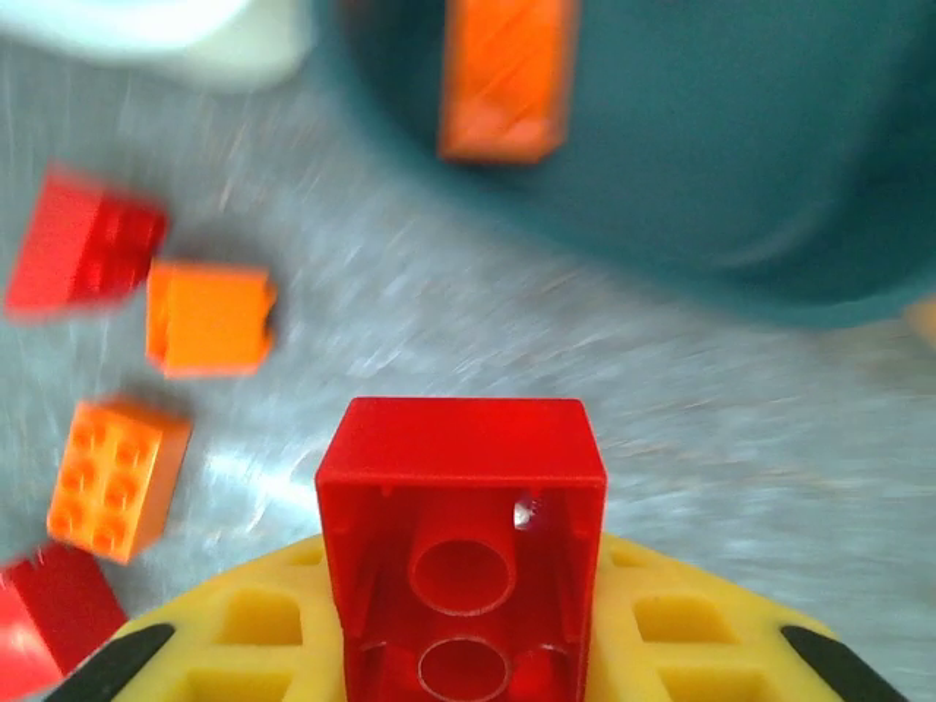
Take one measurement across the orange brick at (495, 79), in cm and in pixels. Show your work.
Real size ≈ 4.0 cm
Opposite edges: (445, 76), (570, 84)
Apparent size = √((570 - 445)² + (84 - 76)²) = 125 px
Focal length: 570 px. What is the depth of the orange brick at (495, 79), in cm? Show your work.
Depth = focal length · real size / apparent size = 570 · 4.0 / 125 = 18.2 cm
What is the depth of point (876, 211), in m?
0.153
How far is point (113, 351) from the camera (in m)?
0.209
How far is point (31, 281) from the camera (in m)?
0.175
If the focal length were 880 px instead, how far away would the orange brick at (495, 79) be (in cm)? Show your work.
Depth = focal length · real size / apparent size = 880 · 4.0 / 125 = 28.2 cm
